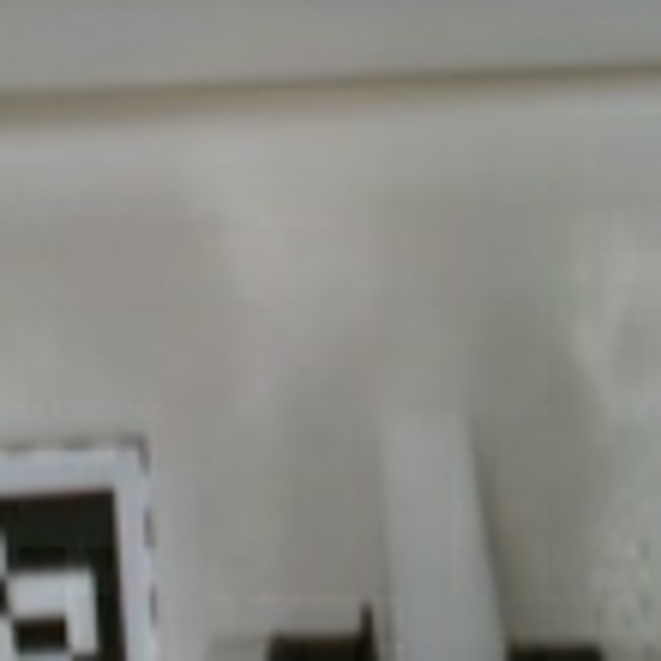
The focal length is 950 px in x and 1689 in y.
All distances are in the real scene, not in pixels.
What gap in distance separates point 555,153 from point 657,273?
0.45 inches

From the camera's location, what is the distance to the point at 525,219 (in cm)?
7.9

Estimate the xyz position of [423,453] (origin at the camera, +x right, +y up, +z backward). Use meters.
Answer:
(0.008, -0.006, -0.081)

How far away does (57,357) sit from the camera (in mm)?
80

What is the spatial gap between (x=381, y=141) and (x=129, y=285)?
2.2 centimetres

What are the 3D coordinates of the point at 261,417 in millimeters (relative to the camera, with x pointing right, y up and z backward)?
(-6, -4, -83)

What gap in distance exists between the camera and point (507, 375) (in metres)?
0.083

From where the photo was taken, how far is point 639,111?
7.7 cm

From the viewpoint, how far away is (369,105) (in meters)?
0.076

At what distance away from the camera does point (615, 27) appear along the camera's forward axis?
7.7 cm

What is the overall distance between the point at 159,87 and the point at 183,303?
1.1cm

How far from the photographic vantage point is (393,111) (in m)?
0.076

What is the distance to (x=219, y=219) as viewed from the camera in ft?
0.254

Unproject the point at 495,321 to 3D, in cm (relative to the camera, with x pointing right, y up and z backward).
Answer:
(1.4, 0.0, -8.1)

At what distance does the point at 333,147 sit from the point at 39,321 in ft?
0.084

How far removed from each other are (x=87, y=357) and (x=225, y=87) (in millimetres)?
18

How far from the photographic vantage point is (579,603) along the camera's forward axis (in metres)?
0.086
